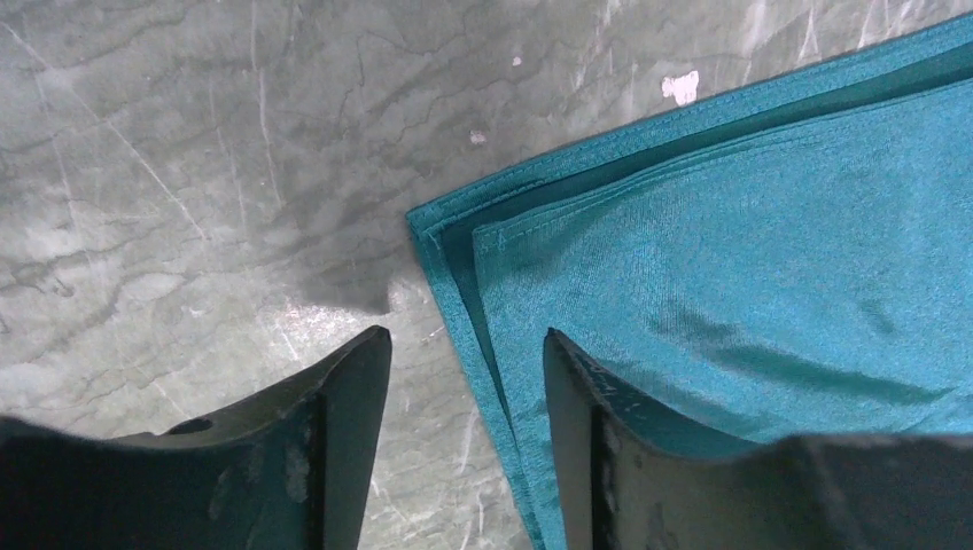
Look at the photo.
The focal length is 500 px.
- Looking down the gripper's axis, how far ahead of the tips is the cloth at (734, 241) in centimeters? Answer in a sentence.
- The forward offset of the cloth from the gripper's fingertips along the gripper's pointing direction is 4.2 centimetres.
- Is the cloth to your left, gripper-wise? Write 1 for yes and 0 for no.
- 0
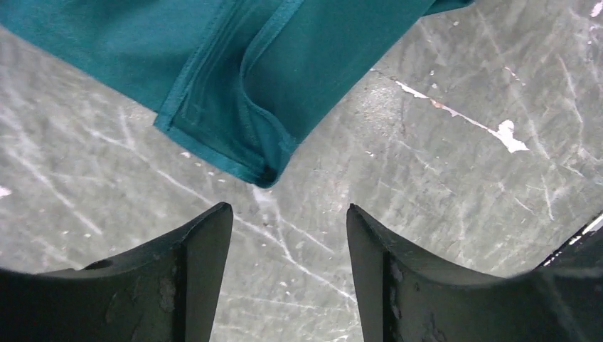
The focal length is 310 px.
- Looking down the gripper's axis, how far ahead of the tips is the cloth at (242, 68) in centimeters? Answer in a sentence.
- The forward offset of the cloth from the gripper's fingertips along the gripper's pointing direction is 7.6 centimetres.
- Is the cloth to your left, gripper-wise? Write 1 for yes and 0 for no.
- 1
